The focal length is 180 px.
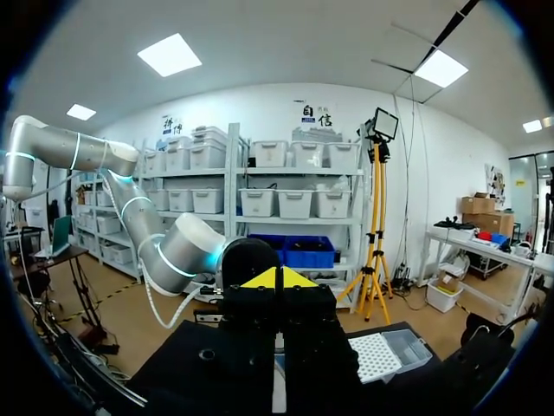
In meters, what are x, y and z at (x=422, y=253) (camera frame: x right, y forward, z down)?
(2.023, 1.942, 0.724)

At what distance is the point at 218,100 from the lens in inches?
82.21

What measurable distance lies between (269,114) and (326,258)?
5.658 feet

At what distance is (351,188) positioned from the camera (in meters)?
1.856

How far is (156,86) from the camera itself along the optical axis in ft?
5.555

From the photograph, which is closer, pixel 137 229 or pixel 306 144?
pixel 137 229

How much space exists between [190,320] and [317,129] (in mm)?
2394

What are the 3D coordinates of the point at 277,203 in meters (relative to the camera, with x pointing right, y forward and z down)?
(-0.028, 1.596, 0.005)

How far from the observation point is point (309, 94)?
200.1cm

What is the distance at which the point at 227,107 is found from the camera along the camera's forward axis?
208.0cm

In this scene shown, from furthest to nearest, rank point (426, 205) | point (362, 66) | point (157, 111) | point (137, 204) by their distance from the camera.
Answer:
1. point (157, 111)
2. point (426, 205)
3. point (362, 66)
4. point (137, 204)

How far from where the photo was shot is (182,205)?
5.404 ft

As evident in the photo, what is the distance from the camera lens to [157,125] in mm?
2159

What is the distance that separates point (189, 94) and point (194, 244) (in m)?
2.738

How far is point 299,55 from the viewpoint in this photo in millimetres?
1470

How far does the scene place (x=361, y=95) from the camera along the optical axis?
76.83 inches

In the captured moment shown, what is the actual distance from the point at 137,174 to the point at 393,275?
3.533 metres

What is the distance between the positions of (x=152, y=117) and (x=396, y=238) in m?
3.984

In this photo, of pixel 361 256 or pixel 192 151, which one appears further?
pixel 192 151

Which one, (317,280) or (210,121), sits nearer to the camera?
(317,280)

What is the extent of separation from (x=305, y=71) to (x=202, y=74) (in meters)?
1.275

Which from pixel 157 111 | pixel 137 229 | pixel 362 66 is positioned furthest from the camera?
pixel 157 111

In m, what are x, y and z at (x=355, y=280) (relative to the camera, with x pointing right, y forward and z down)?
(0.634, 1.361, 0.660)
